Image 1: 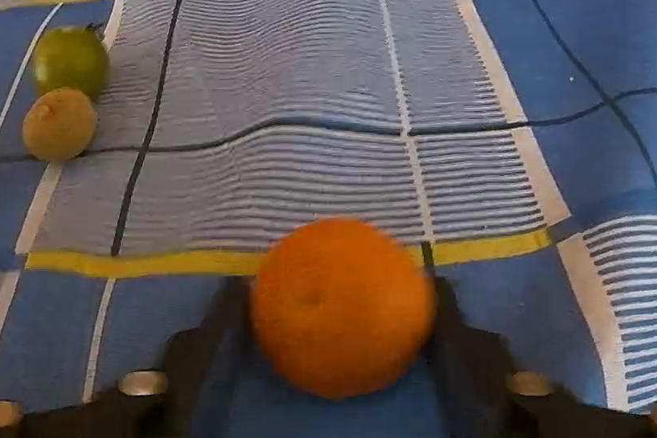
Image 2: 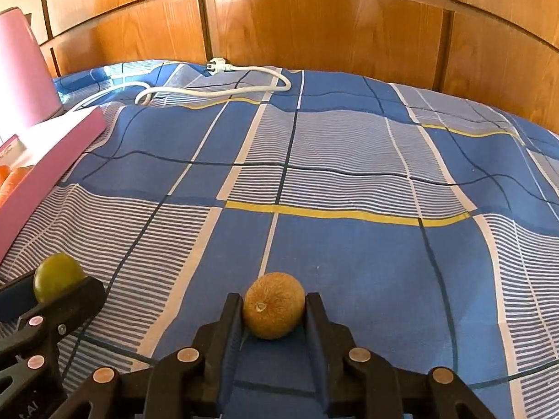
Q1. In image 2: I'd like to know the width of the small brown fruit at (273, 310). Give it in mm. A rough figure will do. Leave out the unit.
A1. 25

